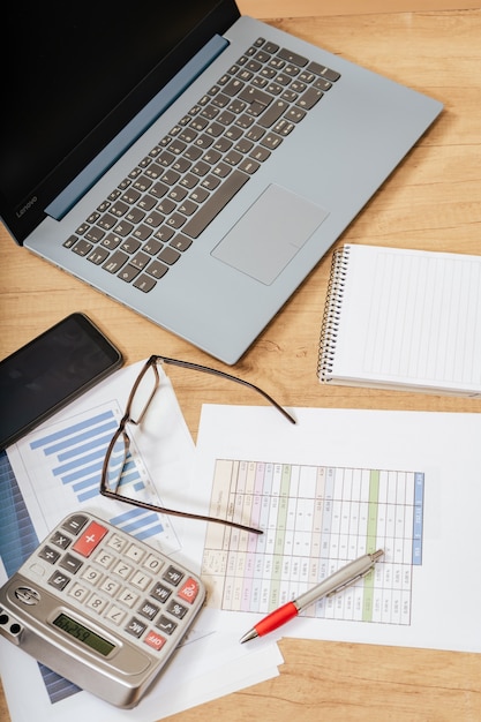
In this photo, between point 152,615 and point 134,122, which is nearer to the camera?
point 152,615

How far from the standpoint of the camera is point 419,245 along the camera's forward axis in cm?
90

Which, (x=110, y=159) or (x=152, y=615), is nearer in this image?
(x=152, y=615)

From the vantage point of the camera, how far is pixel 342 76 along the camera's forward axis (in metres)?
0.98

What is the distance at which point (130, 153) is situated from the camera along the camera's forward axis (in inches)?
37.0

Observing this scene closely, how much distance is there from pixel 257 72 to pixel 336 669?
0.64 meters

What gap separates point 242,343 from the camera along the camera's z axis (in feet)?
2.77

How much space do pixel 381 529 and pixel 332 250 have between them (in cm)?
29

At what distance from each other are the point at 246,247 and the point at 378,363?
0.18 m

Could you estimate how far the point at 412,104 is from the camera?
96 centimetres

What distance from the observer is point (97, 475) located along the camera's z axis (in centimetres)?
84

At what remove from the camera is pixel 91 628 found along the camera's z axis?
748mm

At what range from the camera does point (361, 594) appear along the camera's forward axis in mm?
762

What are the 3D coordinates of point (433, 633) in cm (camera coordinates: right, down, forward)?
(16, 23, 74)

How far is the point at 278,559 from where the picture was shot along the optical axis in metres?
0.78

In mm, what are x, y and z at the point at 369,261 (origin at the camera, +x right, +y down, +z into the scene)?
(131, -101, 882)

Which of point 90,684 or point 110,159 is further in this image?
point 110,159

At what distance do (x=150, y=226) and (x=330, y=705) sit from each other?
49cm

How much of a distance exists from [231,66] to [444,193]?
0.93ft

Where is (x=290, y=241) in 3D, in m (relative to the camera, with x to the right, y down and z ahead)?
(0.05, -0.12, 0.89)

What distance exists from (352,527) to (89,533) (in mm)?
239
